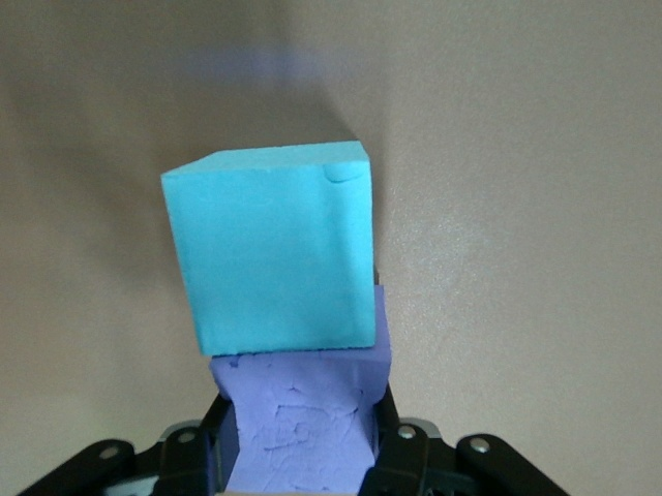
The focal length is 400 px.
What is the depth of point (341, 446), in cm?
14.0
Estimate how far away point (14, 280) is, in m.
0.188
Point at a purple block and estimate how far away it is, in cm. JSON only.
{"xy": [304, 403], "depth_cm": 13.6}
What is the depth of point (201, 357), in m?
0.201
